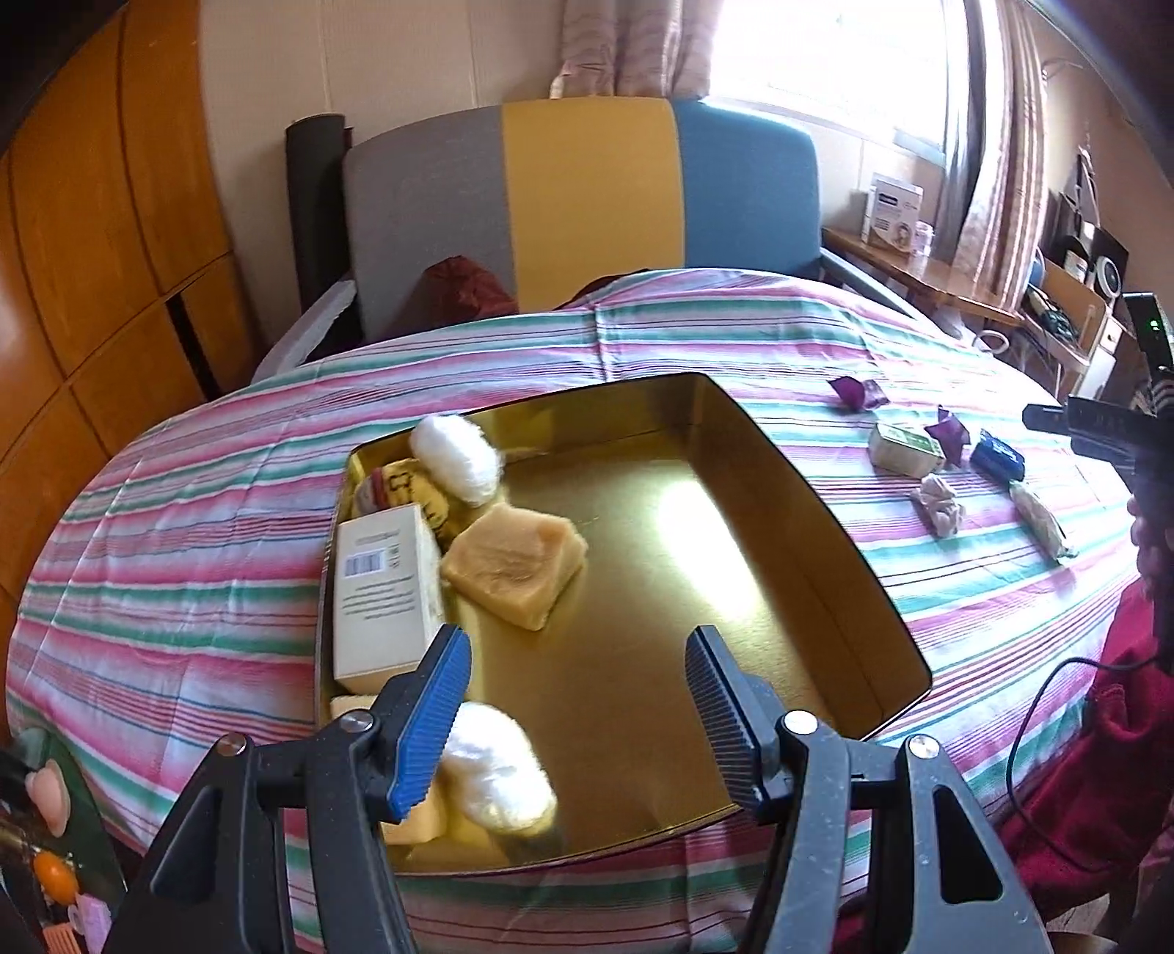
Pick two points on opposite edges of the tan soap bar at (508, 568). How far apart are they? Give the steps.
True span ≈ 6.1 cm
Edge pixels: (482, 608), (545, 514)
Apparent span = √((545 - 482)² + (608 - 514)²) = 113 px
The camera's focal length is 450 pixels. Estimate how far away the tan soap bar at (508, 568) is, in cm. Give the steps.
Distance from the camera = focal length · true span / apparent span = 450 · 6.1 / 113 = 24.3 cm
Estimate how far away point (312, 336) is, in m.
0.680
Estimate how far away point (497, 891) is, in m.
0.149
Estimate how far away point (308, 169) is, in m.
0.703
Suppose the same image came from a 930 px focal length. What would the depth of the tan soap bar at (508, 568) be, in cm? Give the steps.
Distance from the camera = focal length · true span / apparent span = 930 · 6.1 / 113 = 50.2 cm
